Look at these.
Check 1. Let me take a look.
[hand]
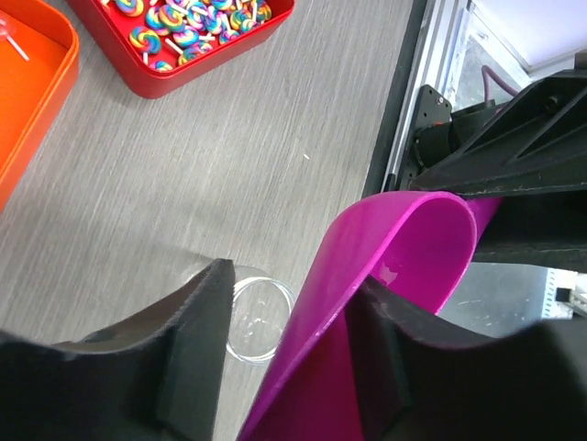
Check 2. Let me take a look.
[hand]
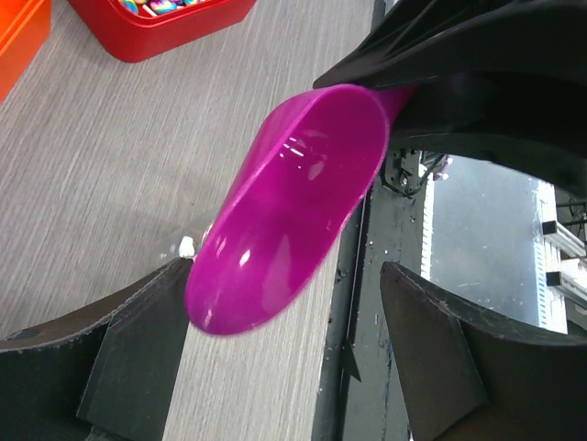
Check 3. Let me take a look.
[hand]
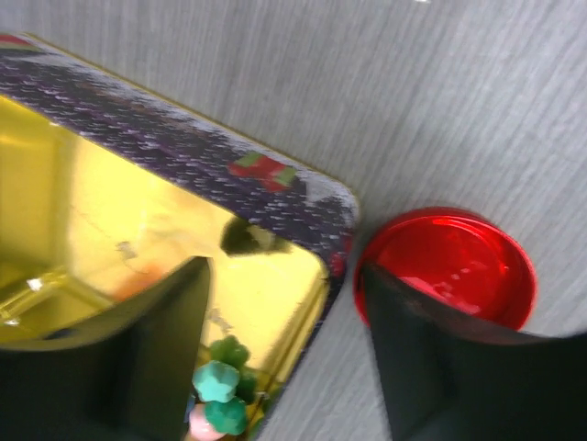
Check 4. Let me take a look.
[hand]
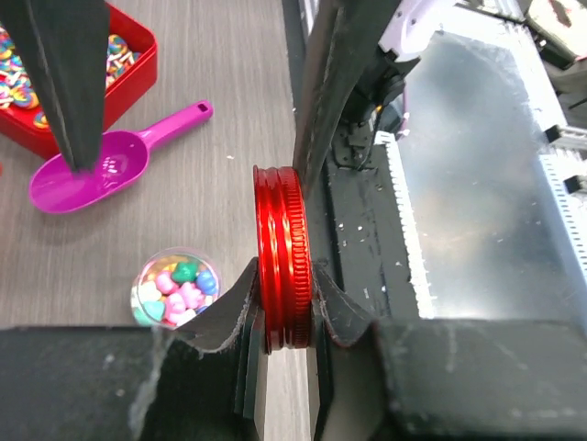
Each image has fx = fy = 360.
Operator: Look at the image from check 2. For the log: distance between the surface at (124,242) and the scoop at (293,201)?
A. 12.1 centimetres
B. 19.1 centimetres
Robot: B. 19.1 centimetres
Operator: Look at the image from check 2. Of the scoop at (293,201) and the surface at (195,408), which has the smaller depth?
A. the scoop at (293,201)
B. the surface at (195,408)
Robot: A. the scoop at (293,201)
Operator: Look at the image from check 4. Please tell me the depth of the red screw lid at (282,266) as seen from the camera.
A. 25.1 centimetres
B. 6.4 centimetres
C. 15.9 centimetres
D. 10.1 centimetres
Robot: D. 10.1 centimetres
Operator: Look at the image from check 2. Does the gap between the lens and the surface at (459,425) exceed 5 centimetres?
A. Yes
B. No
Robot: A. Yes
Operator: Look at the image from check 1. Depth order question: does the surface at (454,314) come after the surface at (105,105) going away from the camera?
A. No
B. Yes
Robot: B. Yes
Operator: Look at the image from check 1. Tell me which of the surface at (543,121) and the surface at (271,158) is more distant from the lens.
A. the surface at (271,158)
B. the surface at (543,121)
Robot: A. the surface at (271,158)
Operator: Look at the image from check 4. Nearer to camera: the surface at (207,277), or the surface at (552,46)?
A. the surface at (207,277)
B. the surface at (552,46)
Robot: A. the surface at (207,277)
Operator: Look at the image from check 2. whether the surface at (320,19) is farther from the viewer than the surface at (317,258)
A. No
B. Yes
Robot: B. Yes
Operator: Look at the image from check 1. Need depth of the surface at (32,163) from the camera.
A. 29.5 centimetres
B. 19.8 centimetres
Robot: A. 29.5 centimetres
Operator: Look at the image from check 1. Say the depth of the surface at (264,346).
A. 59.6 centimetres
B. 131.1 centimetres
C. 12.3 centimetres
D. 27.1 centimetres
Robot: D. 27.1 centimetres
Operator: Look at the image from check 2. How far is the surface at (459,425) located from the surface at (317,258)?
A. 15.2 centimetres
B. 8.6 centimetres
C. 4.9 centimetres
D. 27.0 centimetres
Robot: B. 8.6 centimetres
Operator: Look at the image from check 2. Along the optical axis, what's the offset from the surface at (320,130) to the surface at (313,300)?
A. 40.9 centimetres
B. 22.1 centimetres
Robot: B. 22.1 centimetres
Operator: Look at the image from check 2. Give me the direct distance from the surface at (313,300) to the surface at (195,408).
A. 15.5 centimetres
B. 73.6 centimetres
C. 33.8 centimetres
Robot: A. 15.5 centimetres
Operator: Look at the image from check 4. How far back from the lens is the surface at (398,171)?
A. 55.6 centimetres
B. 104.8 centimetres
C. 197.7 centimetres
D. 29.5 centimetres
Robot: A. 55.6 centimetres
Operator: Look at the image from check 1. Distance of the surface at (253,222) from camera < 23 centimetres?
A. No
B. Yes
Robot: A. No
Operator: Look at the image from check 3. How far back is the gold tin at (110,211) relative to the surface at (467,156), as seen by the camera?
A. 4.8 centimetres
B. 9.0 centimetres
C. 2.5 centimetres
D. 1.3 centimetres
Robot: A. 4.8 centimetres
